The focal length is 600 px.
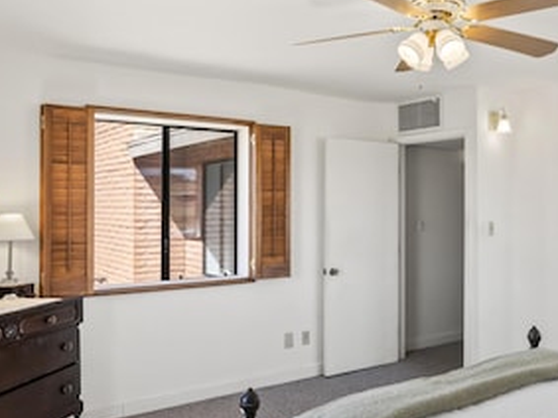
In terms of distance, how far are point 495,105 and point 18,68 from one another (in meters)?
3.33

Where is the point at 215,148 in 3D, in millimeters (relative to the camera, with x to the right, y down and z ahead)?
(-486, -481, 4842)

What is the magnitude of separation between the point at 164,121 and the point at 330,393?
2.31 m

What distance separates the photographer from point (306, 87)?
15.2 feet

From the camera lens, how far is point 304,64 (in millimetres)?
3863

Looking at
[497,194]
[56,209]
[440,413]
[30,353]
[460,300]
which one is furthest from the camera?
[460,300]

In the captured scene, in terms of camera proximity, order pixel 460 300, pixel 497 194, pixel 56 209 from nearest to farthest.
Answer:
pixel 56 209, pixel 497 194, pixel 460 300

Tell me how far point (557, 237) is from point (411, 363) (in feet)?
5.65

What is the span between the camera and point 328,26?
3.05m

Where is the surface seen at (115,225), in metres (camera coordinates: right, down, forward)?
(-1.26, 0.13, 4.83)

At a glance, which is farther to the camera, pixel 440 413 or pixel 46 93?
pixel 46 93

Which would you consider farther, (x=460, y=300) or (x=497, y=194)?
(x=460, y=300)

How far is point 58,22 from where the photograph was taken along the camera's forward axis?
125 inches

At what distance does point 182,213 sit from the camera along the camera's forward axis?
15.8 ft

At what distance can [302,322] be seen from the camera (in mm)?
4840

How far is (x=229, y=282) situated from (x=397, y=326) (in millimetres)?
1715

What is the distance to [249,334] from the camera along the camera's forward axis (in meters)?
4.59

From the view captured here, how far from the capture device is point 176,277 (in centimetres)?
473

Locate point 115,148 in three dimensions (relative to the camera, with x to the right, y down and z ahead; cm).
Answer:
(-124, -47, 476)

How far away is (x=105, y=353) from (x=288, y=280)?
146cm

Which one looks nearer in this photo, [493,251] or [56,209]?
[56,209]

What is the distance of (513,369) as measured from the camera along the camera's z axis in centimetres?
236

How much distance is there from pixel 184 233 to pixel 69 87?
1.44 meters
